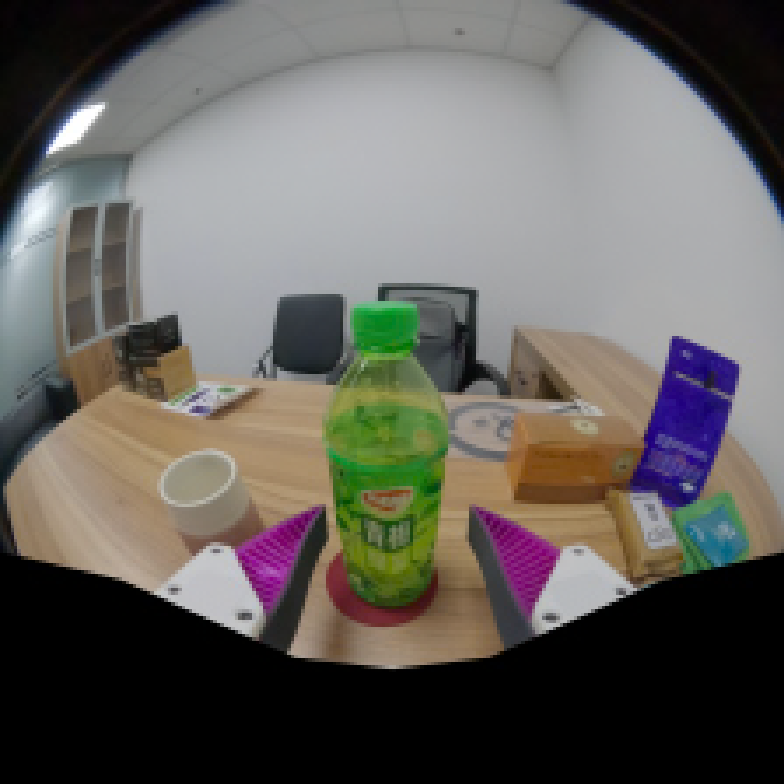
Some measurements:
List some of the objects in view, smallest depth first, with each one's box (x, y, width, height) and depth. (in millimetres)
green plastic bottle: [326, 301, 122, 305]; 127 mm
red round coaster: [326, 553, 112, 73]; 197 mm
white cup: [158, 448, 104, 105]; 232 mm
brown wooden box: [508, 413, 136, 91]; 263 mm
brown wooden box: [140, 346, 56, 56]; 494 mm
black office chair: [378, 284, 133, 112]; 1065 mm
black office chair: [252, 294, 94, 84]; 1379 mm

